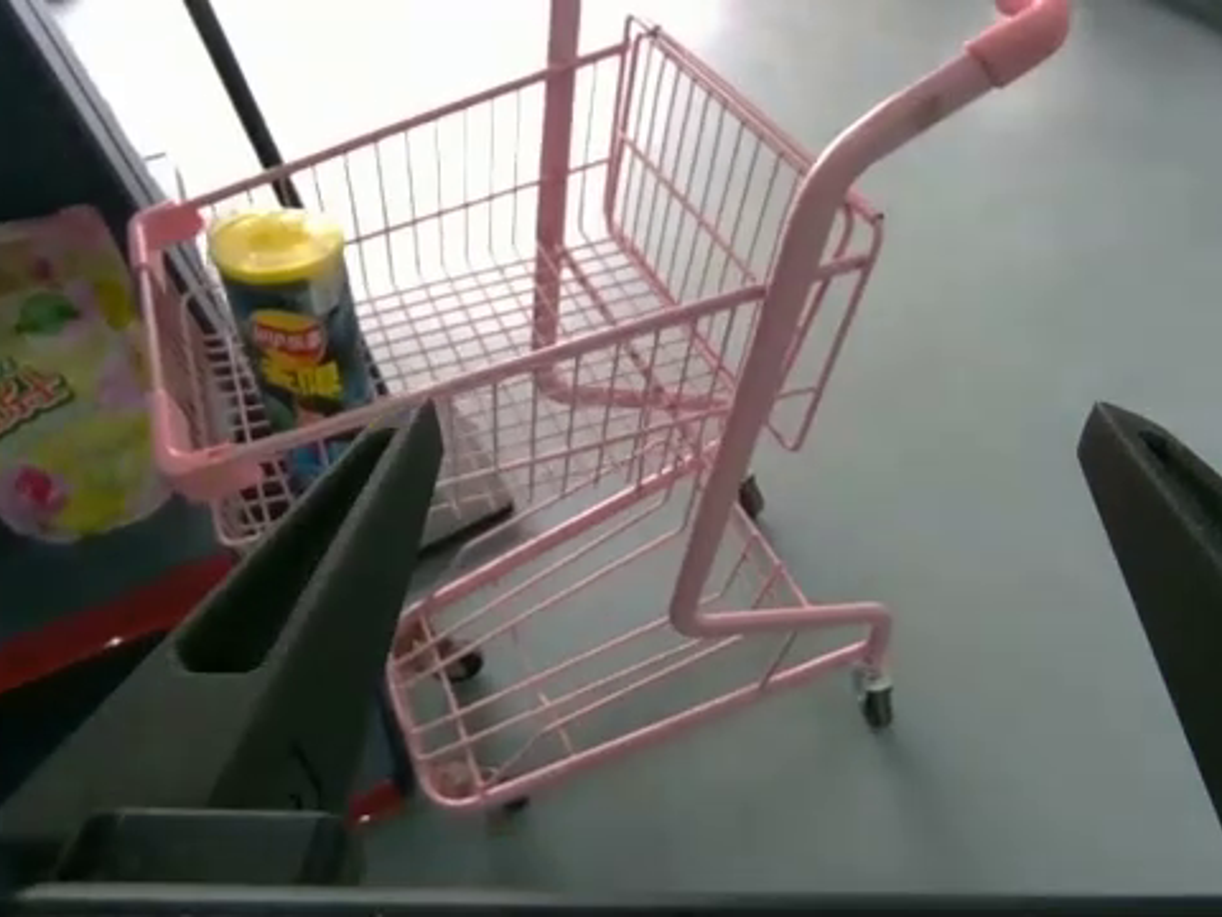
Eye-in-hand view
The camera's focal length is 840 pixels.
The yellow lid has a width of seventy millimetres.
